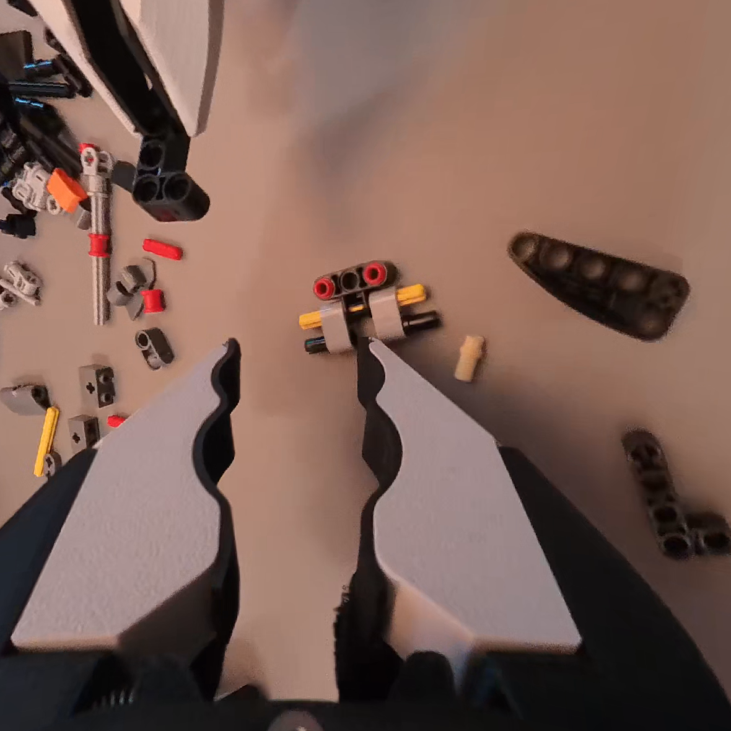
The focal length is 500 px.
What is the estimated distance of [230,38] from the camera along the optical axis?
0.500 feet

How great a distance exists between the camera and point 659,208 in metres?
0.127

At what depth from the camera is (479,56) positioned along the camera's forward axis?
13.3 centimetres

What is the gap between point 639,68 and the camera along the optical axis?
4.87 inches

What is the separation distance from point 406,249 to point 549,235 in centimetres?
3.6

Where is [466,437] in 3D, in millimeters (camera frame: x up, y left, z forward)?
(-14, -18, 98)

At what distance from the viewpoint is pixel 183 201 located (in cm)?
10.1

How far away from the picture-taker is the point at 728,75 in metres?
0.119

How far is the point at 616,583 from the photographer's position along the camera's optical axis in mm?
73

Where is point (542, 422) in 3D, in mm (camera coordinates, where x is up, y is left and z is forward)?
(-16, -47, 143)

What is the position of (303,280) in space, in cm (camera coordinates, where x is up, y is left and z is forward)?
(2.6, 2.1, 15.9)

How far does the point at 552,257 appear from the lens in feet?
0.430

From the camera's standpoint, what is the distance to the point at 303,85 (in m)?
0.148
